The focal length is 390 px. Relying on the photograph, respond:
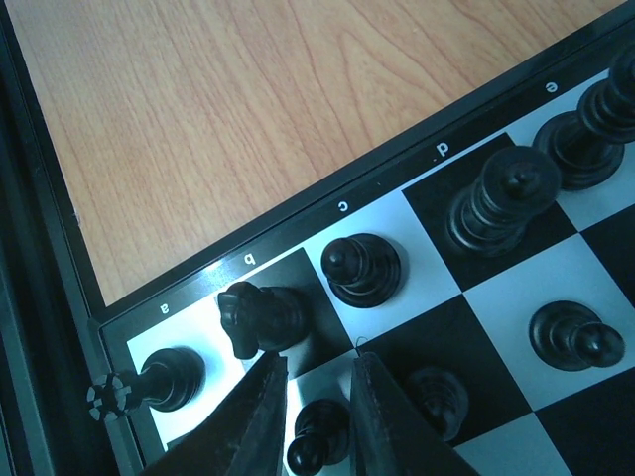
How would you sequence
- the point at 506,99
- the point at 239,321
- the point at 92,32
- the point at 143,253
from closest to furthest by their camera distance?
1. the point at 239,321
2. the point at 506,99
3. the point at 143,253
4. the point at 92,32

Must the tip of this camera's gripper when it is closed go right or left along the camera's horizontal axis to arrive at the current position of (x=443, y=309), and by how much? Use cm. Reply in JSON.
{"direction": "right", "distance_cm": 3.1}

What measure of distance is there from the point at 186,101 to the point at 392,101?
7.9 cm

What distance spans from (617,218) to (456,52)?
0.071 metres

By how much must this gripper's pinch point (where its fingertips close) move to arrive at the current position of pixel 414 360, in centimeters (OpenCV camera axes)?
(2.4, -0.2, 0.4)

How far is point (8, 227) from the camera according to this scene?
0.570 ft

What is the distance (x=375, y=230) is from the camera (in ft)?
0.351

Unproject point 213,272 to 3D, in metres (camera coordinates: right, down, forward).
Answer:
(-0.031, 0.011, 0.117)

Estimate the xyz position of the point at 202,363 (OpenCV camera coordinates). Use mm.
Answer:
(-34, 37, 113)

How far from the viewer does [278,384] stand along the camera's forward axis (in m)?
0.086

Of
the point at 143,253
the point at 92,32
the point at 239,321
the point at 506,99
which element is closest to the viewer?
the point at 239,321

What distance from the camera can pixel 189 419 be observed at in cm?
11.2

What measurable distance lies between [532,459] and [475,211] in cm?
6.1

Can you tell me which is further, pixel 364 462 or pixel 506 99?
pixel 506 99

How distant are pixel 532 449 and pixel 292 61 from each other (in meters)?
0.138

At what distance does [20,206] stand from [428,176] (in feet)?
0.613

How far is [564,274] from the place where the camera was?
0.093 meters

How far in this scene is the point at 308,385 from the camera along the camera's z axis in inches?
4.12

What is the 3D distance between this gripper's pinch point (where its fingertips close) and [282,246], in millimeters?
38

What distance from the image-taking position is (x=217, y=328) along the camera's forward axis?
11.4 centimetres

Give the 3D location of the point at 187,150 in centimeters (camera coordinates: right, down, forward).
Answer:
(-4.9, -3.3, 14.6)

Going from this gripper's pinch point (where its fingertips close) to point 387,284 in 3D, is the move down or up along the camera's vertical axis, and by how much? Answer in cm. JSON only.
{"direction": "up", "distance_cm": 2.2}

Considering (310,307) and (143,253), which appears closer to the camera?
(310,307)

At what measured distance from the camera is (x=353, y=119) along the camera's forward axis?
0.433 feet

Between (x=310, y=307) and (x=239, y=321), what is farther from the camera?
(x=310, y=307)

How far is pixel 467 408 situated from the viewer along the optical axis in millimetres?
92

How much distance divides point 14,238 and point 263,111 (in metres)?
0.130
